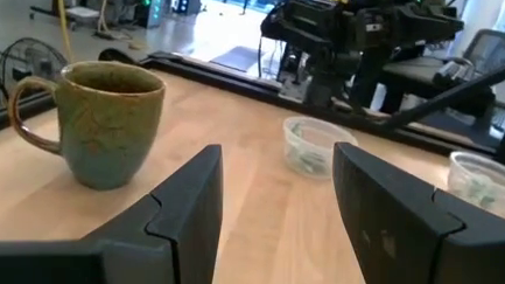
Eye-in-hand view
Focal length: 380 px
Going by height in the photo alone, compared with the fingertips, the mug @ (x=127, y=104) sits higher.
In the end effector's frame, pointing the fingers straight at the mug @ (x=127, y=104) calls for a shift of 12 cm to the left and 8 cm down.
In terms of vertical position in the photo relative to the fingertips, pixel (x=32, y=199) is further down.
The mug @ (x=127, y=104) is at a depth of 35 cm.
